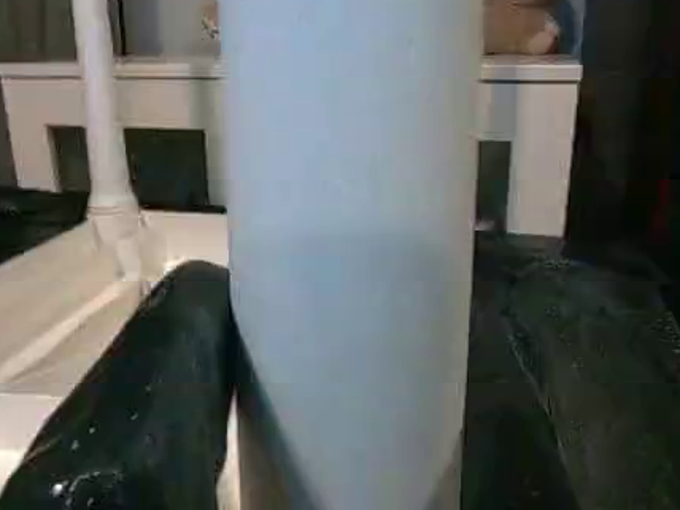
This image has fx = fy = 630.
**Question:** Find the distance between the spot at pixel (537, 486) and the camera. (in mm) Roughly is fine.
**Answer:** 293 mm, roughly.

**Question:** Checking: how far is the spot at pixel (348, 181) from my camera right now? (in mm) Roughly is fine.
**Answer:** That's 80 mm.

**Question:** How far does the camera sit from the spot at pixel (537, 243)? (in mm) Roughly is fine.
**Answer:** 671 mm, roughly.

